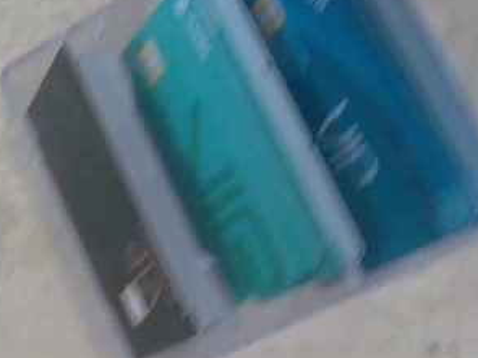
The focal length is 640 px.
If I poke the right side of the teal credit card at pixel (253, 183), as seen in the image, does it move closer to the thin credit card at pixel (409, 191)?
=> No
Suppose the teal credit card at pixel (253, 183) was accidentally set down in the thin credit card at pixel (409, 191)'s spot. To return it, should it go right or left in this view?
=> Left
